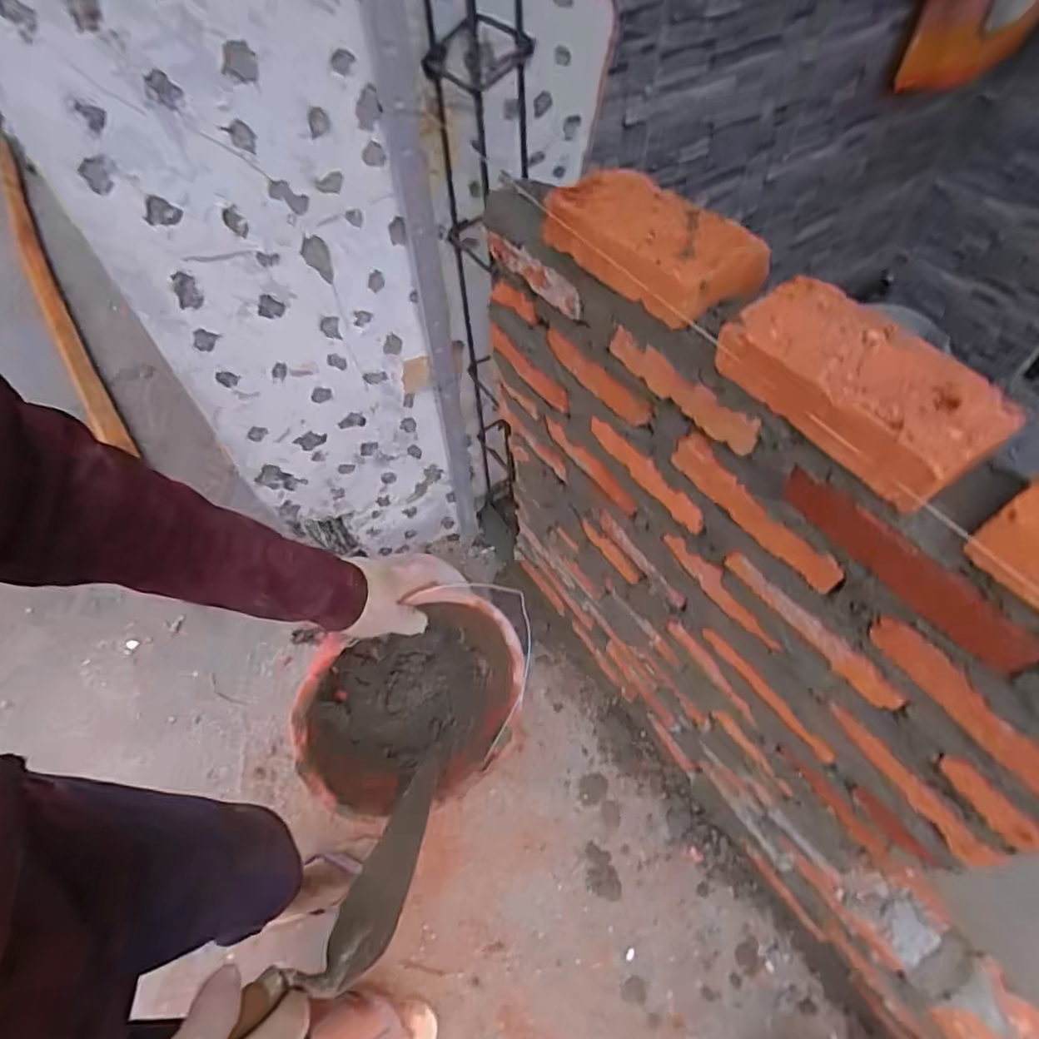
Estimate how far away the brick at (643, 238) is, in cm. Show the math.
Opposite edges: (576, 182), (751, 296)
Physical size ≈ 19.5 cm
Apparent size = √((751 − 576)² + (296 − 182)²) = 209 px
Focal length ≈ 580 px
Distance = focal length × physical size / apparent size = 580 × 19.5 / 209 = 54.1 cm
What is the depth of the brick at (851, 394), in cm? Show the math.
Opposite edges: (756, 301), (972, 468)
Physical size ≈ 20.6 cm
Apparent size = √((972 − 756)² + (468 − 301)²) = 273 px
Distance = focal length × physical size / apparent size = 580 × 20.6 / 273 = 43.8 cm
